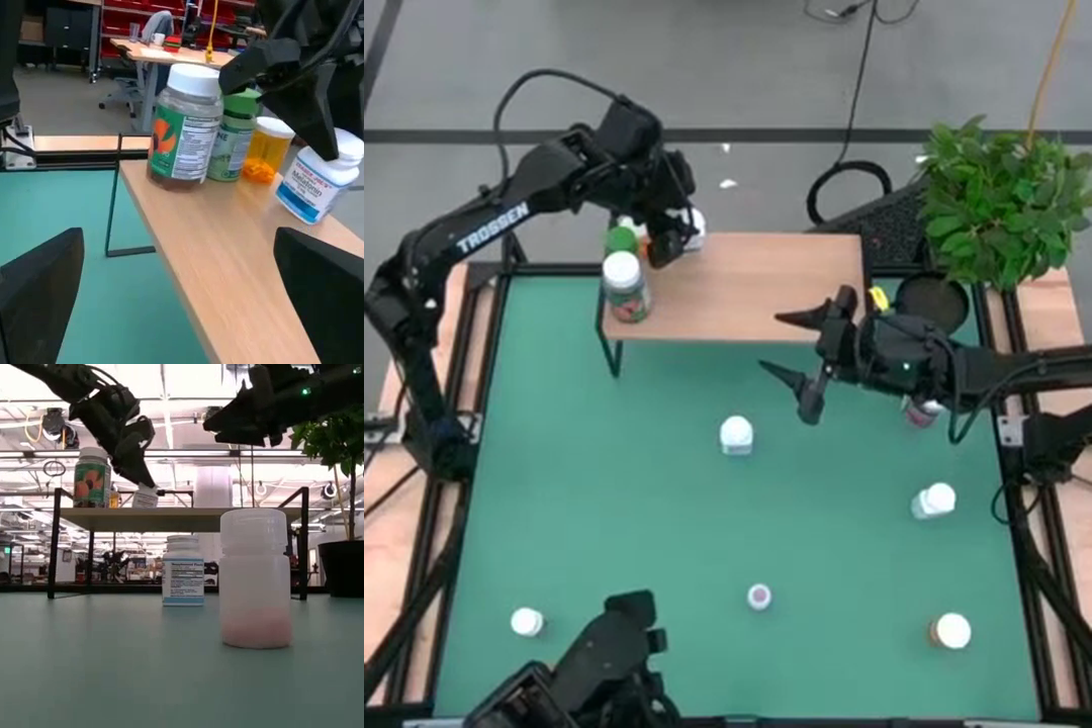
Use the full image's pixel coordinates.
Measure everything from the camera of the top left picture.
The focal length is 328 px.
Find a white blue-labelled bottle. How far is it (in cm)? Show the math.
Position in the image: (317, 180)
Opposite edges: (291, 211), (352, 135)
Size in pixels = sqrt((352 - 291)^2 + (211 - 135)^2) = 97 px
Actual size: about 8.5 cm
Distance = focal length * actual size / size in pixels = 328 * 8.5 / 97 = 28.7 cm
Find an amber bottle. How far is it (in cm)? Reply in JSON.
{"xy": [264, 152], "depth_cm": 35.4}
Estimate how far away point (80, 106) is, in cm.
331.1
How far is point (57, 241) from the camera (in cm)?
9.2
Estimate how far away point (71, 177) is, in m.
0.584
